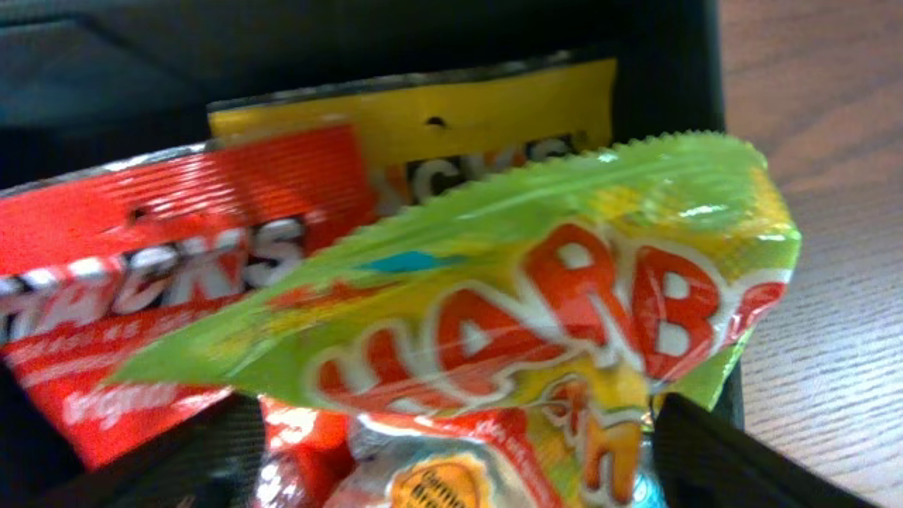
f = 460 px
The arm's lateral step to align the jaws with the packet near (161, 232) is 7.5 centimeters to the left.
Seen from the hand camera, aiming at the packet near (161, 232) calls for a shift up.
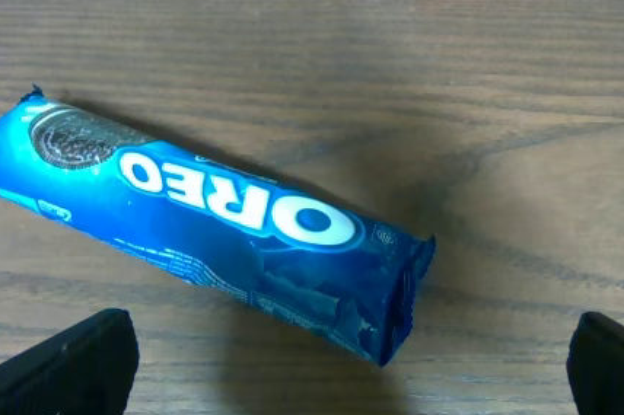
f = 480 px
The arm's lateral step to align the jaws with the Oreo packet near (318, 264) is 0.9 centimeters to the left.
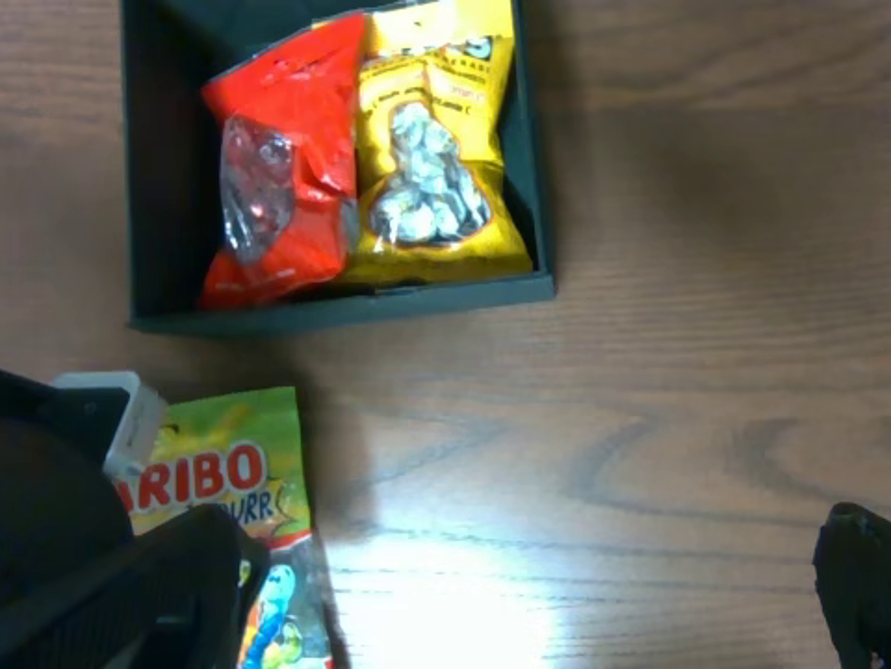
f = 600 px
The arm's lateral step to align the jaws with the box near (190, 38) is 19.1 centimeters to the left.
